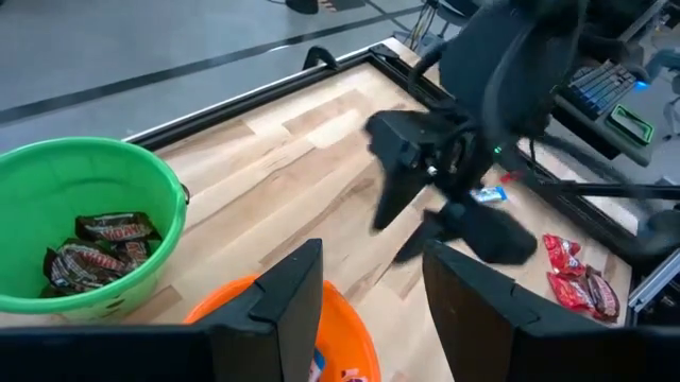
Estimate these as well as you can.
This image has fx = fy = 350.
A card covers exactly one half of the image, right or left. Which half must it be if the dark brown candy bar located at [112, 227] is hidden?
left

Relative to the dark brown candy bar, is the camera's pointing error a leftward one?
no

